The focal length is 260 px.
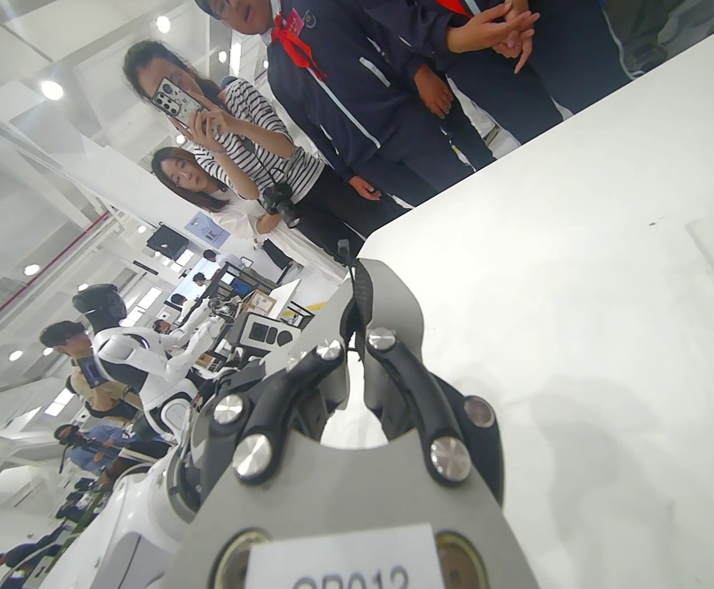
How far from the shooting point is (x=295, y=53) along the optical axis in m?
0.685

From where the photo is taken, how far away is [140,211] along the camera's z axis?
334.2 centimetres

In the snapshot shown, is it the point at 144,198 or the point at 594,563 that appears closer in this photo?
the point at 594,563

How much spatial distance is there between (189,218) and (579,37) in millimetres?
4162

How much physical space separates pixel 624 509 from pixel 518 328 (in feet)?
0.395

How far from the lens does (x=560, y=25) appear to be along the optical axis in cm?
46.7

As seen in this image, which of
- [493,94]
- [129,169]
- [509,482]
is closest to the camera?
[509,482]

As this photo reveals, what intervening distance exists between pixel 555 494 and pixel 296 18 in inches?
40.09

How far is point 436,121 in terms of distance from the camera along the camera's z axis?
72.9 centimetres

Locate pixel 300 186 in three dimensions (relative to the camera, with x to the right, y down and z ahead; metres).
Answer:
(-0.236, -0.470, 1.078)

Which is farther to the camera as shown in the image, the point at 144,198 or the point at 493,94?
the point at 144,198

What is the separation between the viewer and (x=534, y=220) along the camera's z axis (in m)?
0.259

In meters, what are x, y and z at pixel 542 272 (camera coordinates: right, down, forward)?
(0.175, -0.021, 0.223)

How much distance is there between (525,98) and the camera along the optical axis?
0.600 meters

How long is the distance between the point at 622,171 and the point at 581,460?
9.51 inches

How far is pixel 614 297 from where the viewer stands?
0.168 metres

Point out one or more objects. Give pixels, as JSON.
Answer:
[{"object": "thin black zip tie", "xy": [343, 250]}]

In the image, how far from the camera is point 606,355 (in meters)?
0.158
